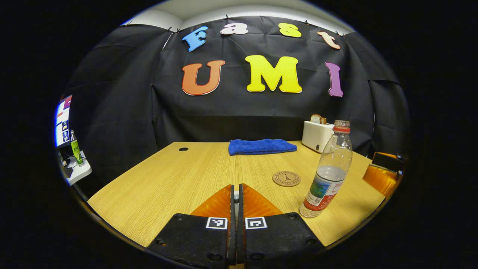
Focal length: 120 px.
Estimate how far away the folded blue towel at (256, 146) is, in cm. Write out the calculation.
Real size ≈ 34.8 cm
Edge pixels: (228, 147), (296, 145)
Size in pixels = √((296 − 228)² + (147 − 145)²) = 68 px
Distance = focal length × real size ÷ size in pixels = 120 × 34.8 ÷ 68 = 61.4 cm
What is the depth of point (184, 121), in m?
0.743
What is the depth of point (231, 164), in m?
0.449
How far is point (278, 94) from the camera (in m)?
0.650
